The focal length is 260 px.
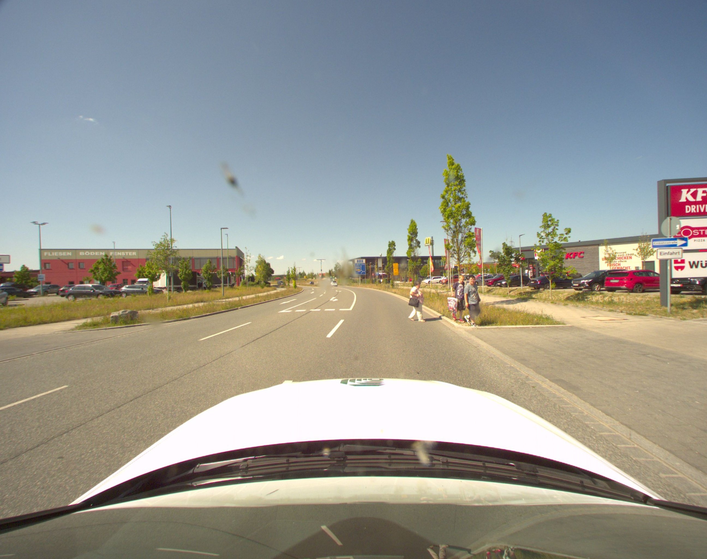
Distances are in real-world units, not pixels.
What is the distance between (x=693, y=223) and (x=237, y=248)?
271ft

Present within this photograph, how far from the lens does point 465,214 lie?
12184 millimetres

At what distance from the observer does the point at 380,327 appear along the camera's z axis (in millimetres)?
8255

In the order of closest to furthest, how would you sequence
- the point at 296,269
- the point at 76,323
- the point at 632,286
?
the point at 76,323 < the point at 632,286 < the point at 296,269

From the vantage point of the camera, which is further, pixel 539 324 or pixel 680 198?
pixel 680 198

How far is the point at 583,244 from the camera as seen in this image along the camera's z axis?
4414 cm

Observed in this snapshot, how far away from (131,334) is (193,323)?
7.44 feet

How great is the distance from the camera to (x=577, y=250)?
45134mm

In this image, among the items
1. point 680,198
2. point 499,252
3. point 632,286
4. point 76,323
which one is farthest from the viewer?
point 499,252

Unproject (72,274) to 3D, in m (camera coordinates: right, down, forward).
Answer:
(-74.99, -0.75, 69.40)

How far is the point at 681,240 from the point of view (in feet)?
25.9

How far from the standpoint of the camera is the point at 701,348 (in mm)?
4812

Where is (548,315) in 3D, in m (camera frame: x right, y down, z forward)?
(5.95, 1.16, 8.30)

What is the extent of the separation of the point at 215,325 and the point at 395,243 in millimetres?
26775

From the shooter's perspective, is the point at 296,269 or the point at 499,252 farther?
the point at 296,269

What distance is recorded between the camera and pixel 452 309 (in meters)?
9.11

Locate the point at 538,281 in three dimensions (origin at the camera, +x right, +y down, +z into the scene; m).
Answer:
(17.70, 0.39, 26.06)

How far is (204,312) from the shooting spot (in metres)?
13.9

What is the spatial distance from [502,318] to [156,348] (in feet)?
32.9

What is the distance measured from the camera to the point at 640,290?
58.6ft

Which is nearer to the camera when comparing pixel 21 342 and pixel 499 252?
pixel 21 342

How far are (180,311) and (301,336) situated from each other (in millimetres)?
10914

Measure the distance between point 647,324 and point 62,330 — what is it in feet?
62.3
